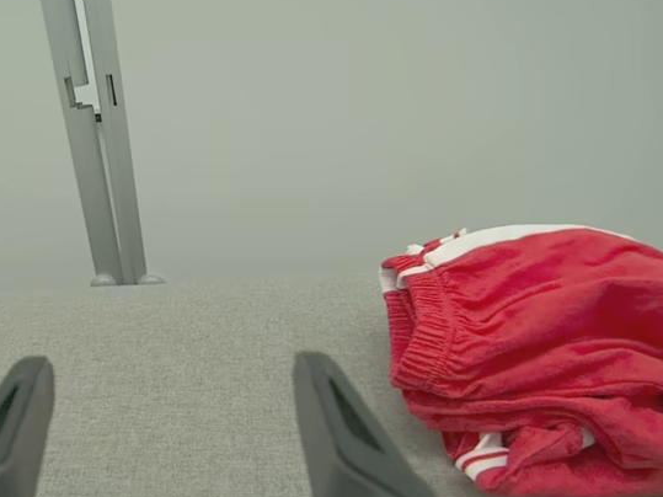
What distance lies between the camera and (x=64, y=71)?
69.8cm

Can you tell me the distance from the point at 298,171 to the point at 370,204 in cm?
9.9

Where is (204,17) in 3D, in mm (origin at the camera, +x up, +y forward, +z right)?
(255, 689, -139)

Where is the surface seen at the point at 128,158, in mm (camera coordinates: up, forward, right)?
(116, 740, -248)

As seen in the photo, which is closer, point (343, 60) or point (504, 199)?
point (343, 60)

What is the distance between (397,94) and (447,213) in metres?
0.16

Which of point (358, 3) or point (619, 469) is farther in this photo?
point (358, 3)

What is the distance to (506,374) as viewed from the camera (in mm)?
304

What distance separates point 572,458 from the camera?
30.2 cm

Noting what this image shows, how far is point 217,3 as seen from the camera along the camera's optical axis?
0.69 metres

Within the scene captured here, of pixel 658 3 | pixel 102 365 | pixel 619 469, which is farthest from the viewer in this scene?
pixel 658 3

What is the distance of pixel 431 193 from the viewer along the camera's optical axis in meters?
0.80

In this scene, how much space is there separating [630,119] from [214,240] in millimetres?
481

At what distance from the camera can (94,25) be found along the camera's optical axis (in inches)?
26.67

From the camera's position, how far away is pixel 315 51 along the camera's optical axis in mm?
719

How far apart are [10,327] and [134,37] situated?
40.1cm

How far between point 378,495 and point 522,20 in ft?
2.40

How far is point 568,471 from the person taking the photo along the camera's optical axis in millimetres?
293

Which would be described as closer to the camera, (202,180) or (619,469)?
(619,469)

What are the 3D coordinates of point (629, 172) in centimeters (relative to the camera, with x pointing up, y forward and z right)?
(8.1, 82.3, 32.6)

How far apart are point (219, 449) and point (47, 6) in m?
0.59

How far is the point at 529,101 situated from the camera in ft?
2.54

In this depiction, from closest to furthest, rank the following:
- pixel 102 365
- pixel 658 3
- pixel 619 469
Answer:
pixel 619 469 < pixel 102 365 < pixel 658 3
